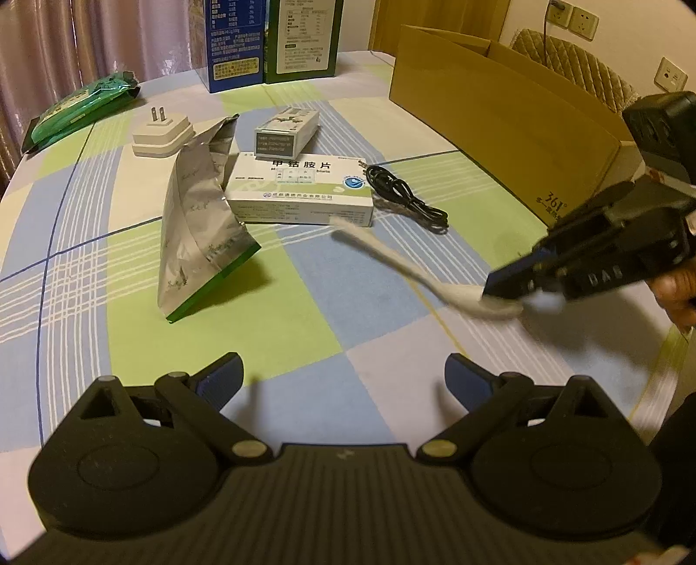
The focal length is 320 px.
Please verify whether the lens is less than 10 cm from the checked tablecloth at pixel 305,304. Format: JSON
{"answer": false}
Could you estimate how far the white plastic spoon at pixel 405,265 is from the camera? Answer in centimetres. Format: JSON
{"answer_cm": 24.3}
For this image, determine the depth of the brown cardboard box at pixel 500,113. Answer in centimetres. Format: JSON
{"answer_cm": 29.6}
Less than 100 cm from the camera: is that where the surface at 411,114 is? Format: JSON
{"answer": true}
hey which is further back, the surface at 490,207 or the surface at 131,263
Format: JSON
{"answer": "surface at 490,207"}
how far away is the surface at 295,263 from the camera in this shot
Answer in centimetres. Format: JSON
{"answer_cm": 23.6}
